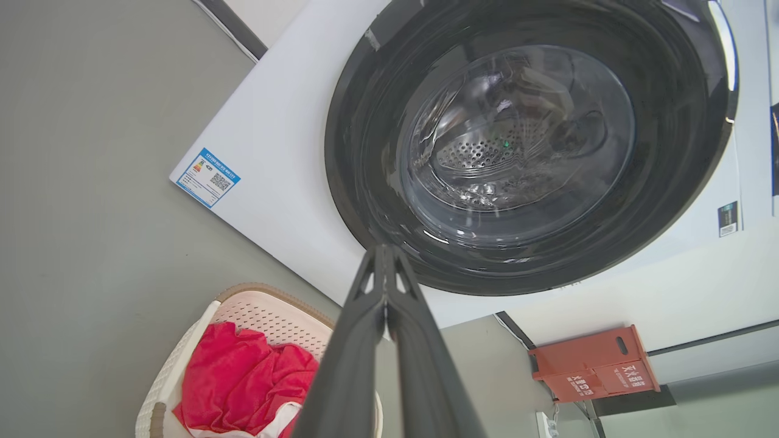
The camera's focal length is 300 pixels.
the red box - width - 431 mm
